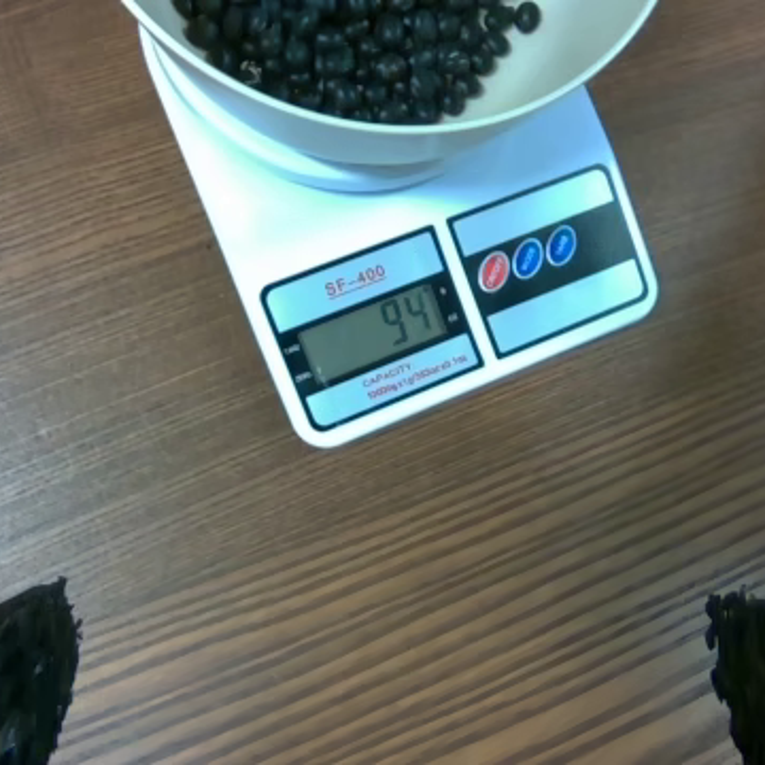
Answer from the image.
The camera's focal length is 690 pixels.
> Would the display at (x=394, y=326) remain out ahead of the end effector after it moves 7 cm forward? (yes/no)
yes
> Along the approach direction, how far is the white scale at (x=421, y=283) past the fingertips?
roughly 6.8 in
